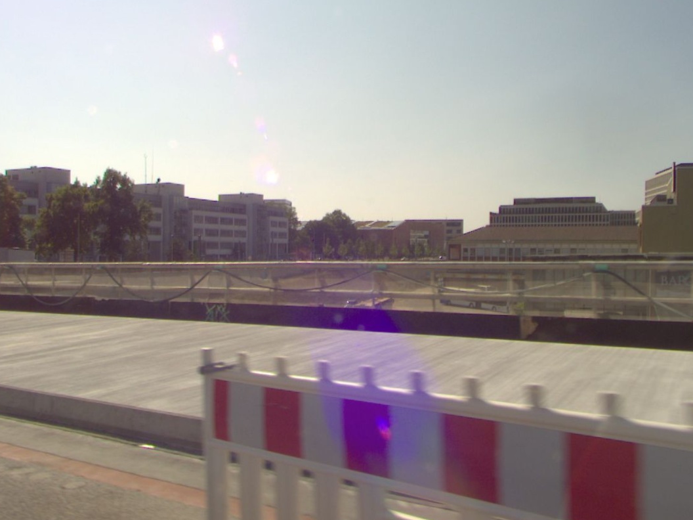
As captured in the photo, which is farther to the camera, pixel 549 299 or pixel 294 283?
pixel 294 283

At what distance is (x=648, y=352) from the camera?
8.48 meters

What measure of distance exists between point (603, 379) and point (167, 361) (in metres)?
5.17

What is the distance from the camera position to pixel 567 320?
384 inches

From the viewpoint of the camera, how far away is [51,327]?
38.4ft

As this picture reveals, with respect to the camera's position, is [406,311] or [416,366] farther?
[406,311]

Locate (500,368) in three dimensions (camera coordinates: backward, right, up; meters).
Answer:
(-7.56, 1.77, -1.20)

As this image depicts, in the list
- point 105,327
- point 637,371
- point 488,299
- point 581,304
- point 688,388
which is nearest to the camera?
point 688,388

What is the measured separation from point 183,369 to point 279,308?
4.79 metres

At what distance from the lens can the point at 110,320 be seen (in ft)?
41.8

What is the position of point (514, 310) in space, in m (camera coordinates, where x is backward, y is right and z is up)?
(-10.24, 2.62, -0.76)

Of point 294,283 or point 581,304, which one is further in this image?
point 294,283

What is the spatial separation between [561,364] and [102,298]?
11.0 m

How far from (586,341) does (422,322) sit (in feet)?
8.48

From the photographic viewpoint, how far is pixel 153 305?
14.1m

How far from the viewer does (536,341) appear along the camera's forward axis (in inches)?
393

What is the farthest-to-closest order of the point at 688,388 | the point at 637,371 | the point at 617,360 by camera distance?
the point at 617,360 > the point at 637,371 > the point at 688,388

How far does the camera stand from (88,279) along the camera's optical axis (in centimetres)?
1515

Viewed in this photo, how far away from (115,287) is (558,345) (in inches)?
396

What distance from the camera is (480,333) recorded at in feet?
34.2

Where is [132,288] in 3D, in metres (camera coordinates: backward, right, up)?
(-14.42, -4.87, -0.63)

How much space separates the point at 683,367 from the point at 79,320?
35.4ft

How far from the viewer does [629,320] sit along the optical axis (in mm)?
9367
